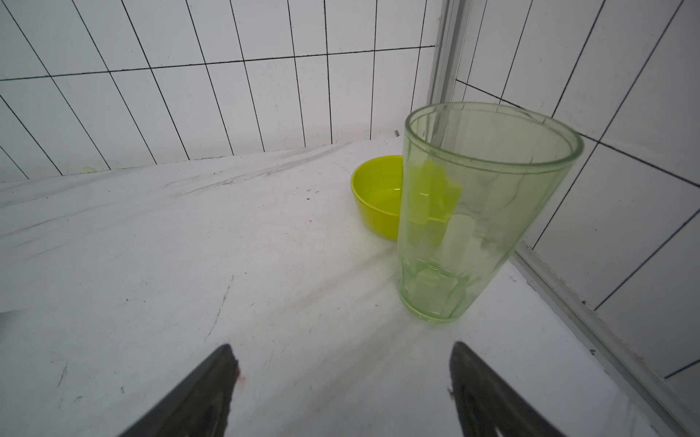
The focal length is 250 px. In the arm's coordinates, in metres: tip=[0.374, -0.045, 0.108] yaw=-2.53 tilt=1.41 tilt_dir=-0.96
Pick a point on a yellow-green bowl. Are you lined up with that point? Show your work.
Yellow-green bowl: at (374, 196)
Where the gripper would land if it went straight down: below the picture
Error right in the picture ≈ 0.040 m
Error up in the picture ≈ 0.214 m
Picture right, in the arm's axes = (cos(yaw), sin(yaw)) = (cos(-2.53), sin(-2.53)) = (-0.819, -0.574)
Picture up, in the arm's axes = (-sin(yaw), cos(yaw)) = (0.574, -0.819)
Move = error right × picture right + error up × picture up = 0.040 × (-0.819, -0.574) + 0.214 × (0.574, -0.819) = (0.090, -0.198) m
New position = tip + move = (0.374, -0.045) + (0.090, -0.198) = (0.464, -0.243) m
Length of the move = √(0.090² + (-0.198)²) = 0.217 m
Lined up (within 0.02 m)? 0.217 ≥ 0.02, so no
